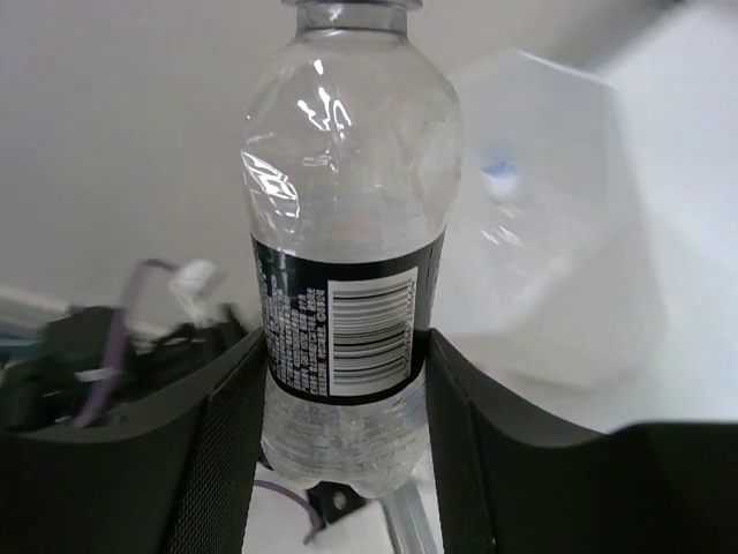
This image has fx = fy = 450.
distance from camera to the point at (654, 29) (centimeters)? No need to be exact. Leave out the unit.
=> 64
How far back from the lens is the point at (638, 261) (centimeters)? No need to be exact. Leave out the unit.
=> 49
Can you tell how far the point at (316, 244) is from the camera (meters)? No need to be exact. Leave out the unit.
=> 0.10
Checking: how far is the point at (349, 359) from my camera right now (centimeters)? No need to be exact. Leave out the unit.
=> 11
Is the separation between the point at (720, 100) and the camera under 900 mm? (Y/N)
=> Y
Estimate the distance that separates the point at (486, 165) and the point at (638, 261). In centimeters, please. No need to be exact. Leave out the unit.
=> 22
